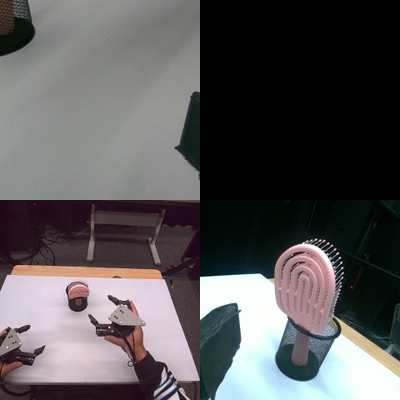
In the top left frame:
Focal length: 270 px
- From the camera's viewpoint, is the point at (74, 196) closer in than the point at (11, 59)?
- yes
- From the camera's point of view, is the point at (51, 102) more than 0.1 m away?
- yes
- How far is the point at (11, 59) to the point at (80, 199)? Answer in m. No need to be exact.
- about 0.17 m
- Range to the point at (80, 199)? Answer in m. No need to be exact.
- about 0.16 m
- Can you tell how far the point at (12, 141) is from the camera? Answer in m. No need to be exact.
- about 0.19 m
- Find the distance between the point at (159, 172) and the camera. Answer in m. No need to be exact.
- about 0.17 m
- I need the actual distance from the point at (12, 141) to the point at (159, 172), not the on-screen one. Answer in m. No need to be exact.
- about 0.10 m
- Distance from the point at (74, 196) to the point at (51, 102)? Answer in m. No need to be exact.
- about 0.09 m
